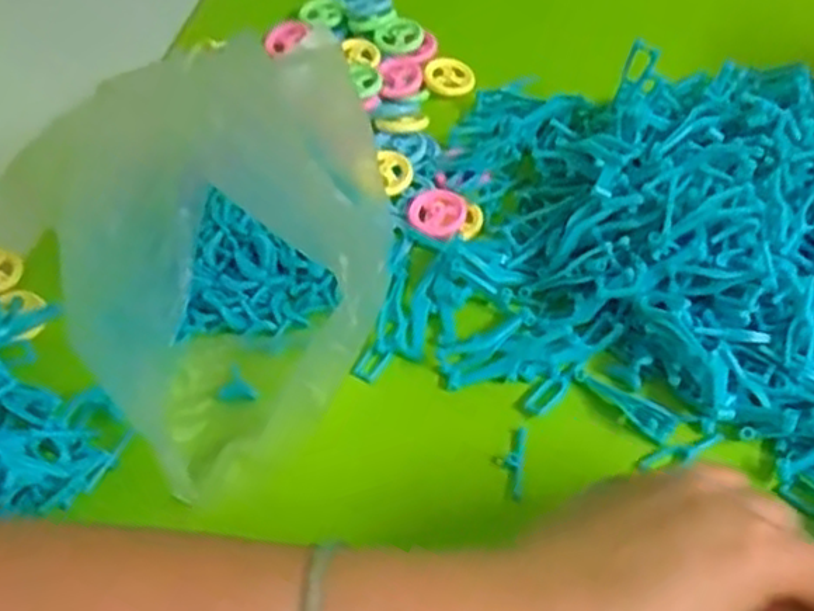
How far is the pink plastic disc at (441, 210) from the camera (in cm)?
45.0
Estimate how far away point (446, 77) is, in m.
0.497
